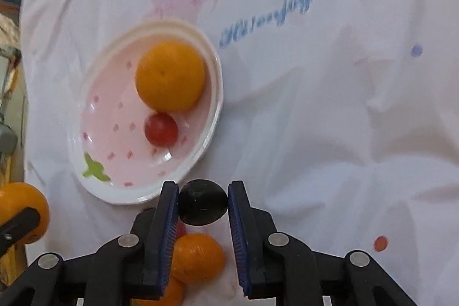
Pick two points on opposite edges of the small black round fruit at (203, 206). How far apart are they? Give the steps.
Physical size ≈ 2.2 cm
Edges: (203, 179), (203, 225)
Size in the image = 225 − 179 = 46 px
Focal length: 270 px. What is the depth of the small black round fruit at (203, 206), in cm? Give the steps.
Distance = focal length × physical size / size in the image = 270 × 2.2 / 46 = 12.9 cm
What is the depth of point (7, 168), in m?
1.212
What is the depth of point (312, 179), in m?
0.169
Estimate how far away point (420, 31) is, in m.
0.142
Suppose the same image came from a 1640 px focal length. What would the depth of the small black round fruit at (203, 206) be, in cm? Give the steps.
Distance = focal length × physical size / size in the image = 1640 × 2.2 / 46 = 78.4 cm
